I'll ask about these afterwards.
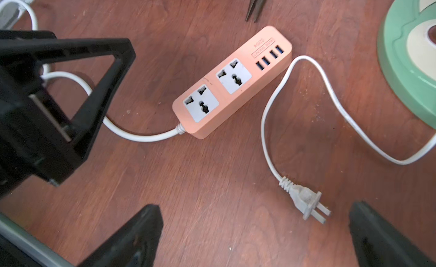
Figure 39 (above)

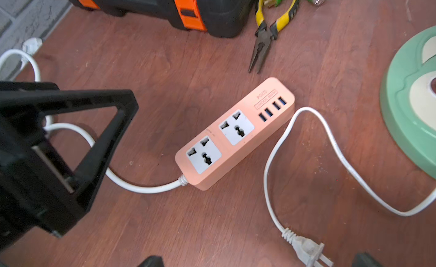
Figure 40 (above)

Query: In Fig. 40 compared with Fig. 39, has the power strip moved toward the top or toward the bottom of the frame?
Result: toward the bottom
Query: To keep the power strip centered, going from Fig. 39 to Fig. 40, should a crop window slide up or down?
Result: down
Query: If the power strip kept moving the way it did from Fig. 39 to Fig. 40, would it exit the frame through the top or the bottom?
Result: the bottom
